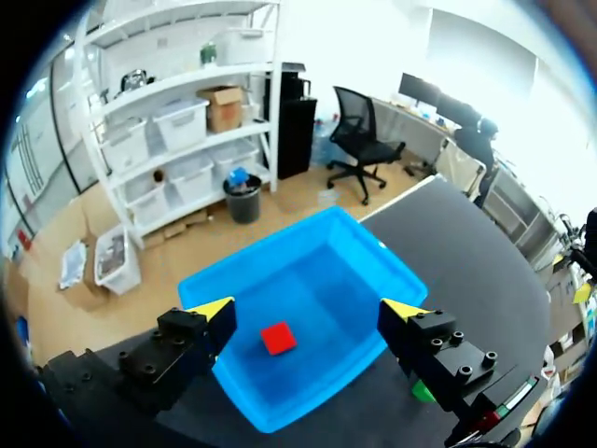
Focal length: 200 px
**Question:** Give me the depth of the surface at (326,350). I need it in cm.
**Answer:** 20.4 centimeters.

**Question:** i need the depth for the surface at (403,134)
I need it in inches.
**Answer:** 96.8 inches.

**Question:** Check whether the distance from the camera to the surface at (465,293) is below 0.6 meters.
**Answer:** Yes.

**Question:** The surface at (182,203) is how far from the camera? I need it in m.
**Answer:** 1.109 meters.

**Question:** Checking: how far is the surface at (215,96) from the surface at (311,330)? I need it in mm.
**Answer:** 1107 millimeters.

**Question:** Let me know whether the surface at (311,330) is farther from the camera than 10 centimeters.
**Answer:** Yes.

